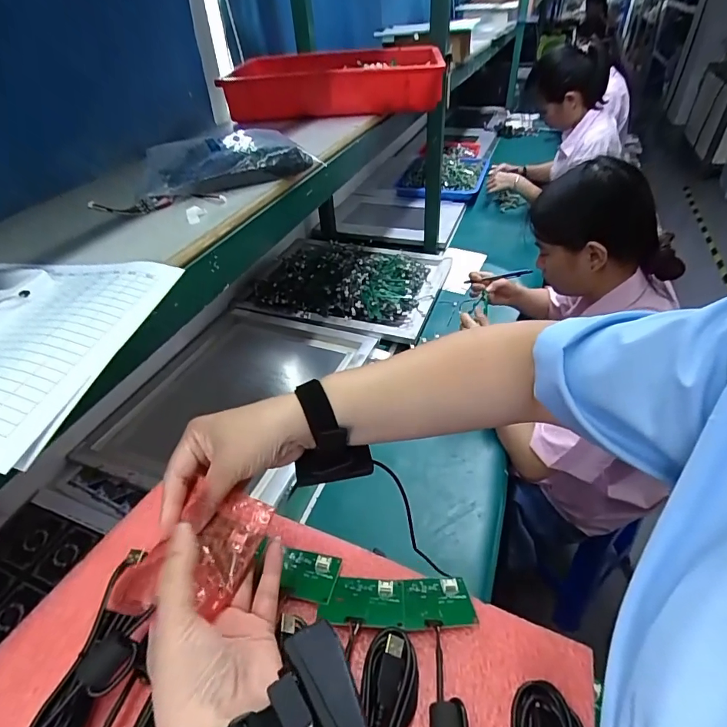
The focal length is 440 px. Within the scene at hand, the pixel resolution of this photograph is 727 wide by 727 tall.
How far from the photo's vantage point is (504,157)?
2570 mm

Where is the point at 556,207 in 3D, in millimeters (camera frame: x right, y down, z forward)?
(320, -259, 728)

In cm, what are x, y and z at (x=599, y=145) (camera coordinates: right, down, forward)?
(80.8, -74.5, 149.7)

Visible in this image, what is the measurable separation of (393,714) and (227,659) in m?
0.125

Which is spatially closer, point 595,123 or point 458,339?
point 458,339

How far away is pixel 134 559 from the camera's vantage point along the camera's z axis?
381 mm

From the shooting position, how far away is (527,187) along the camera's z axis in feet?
5.618

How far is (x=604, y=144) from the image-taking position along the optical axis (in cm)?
150.7

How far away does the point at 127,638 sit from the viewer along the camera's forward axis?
1.000ft

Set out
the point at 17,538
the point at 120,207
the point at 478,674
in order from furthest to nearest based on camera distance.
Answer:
the point at 17,538
the point at 120,207
the point at 478,674

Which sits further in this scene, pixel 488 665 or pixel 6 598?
pixel 6 598

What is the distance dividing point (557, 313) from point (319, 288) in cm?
60.1

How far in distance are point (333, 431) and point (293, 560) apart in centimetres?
13.6

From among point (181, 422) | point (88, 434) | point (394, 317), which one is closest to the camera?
point (88, 434)

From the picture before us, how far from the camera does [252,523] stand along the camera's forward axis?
0.335 metres

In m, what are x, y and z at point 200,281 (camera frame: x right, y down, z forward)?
(-0.175, -0.087, 0.468)

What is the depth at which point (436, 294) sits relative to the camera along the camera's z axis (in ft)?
3.827

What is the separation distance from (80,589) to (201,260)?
32.4 centimetres

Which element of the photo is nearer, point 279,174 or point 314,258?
point 279,174

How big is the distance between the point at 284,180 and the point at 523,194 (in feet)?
4.647

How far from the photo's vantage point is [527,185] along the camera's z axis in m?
1.705

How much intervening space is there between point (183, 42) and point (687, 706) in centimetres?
120.7

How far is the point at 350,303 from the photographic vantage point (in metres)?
1.097
